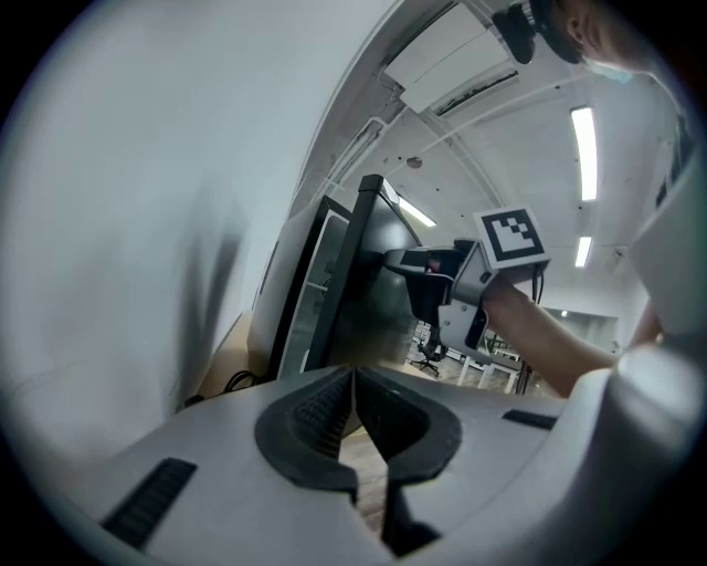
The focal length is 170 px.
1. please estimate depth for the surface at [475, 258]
About 14.1 cm.
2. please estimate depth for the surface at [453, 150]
About 188.6 cm.
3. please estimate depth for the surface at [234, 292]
About 60.4 cm.
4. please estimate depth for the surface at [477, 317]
About 14.9 cm.
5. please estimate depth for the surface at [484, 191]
About 235.0 cm.
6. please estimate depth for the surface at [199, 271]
About 24.4 cm.
